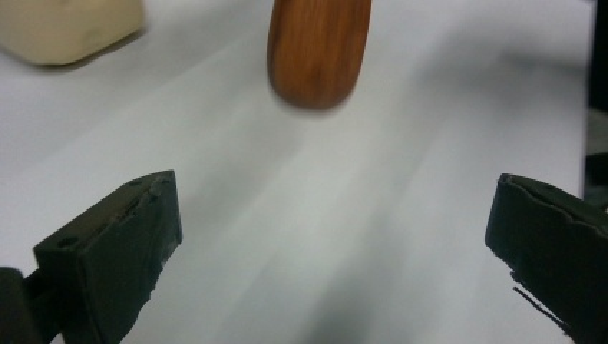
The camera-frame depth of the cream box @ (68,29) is 0.172 meters.
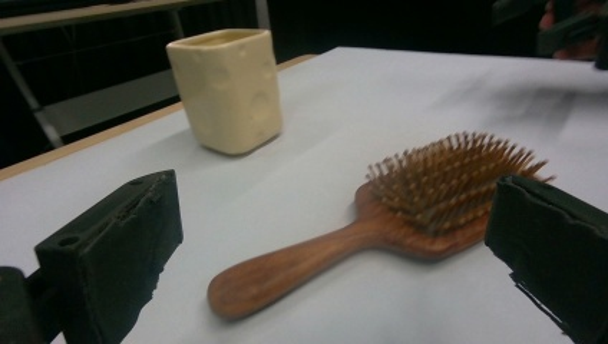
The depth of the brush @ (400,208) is 0.204 meters.
